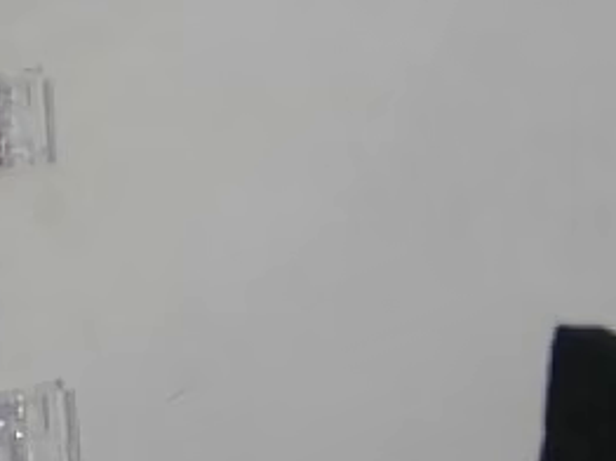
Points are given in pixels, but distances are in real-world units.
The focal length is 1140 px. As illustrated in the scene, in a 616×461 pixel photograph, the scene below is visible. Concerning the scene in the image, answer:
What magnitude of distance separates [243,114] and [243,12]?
0.157 ft

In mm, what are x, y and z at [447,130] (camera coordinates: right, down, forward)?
(47, -34, 390)

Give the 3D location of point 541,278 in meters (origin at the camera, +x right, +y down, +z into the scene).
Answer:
(0.071, 0.014, 0.362)

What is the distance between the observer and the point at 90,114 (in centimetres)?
37.8

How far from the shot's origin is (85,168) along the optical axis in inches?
14.38

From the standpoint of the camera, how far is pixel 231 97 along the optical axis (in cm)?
38.9

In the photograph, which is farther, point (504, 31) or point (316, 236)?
point (504, 31)

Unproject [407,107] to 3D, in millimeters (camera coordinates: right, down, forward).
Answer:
(34, -42, 394)

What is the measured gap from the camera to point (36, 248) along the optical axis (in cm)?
34.7

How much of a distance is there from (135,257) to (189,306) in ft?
0.079

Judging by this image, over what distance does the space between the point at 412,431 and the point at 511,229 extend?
0.257ft

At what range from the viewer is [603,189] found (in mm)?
384

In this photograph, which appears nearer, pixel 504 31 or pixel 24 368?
pixel 24 368

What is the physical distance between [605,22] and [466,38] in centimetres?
5.2

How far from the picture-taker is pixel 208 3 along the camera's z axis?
413mm

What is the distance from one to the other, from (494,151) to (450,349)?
0.077m

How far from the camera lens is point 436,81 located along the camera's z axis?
0.402 meters

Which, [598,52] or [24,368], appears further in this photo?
[598,52]

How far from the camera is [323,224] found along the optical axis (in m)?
0.363

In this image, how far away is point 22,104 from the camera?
0.377m

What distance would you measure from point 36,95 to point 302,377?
0.134 metres
